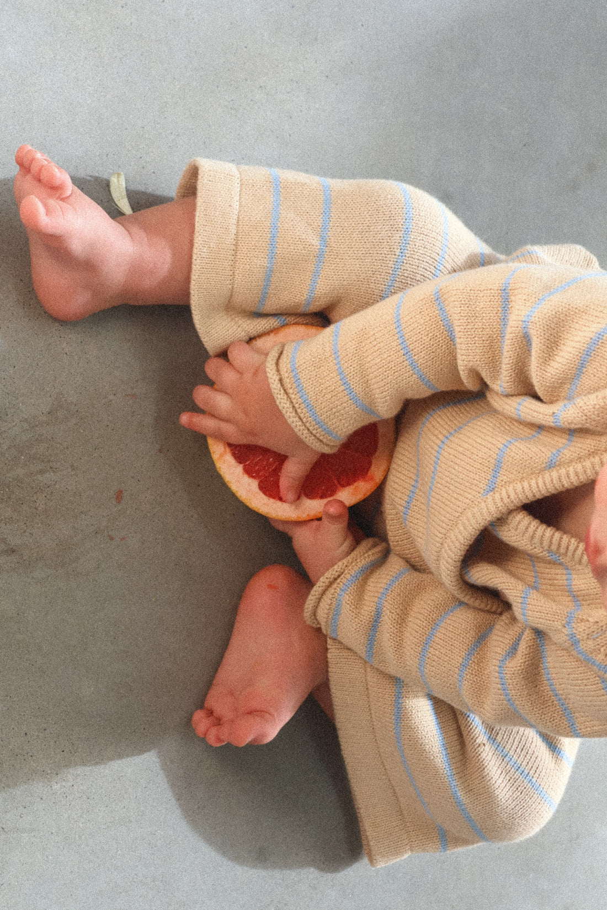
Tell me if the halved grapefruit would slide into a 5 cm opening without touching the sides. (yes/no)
no
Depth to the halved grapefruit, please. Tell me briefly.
The z-distance from the camera to the halved grapefruit is 59.2 cm.
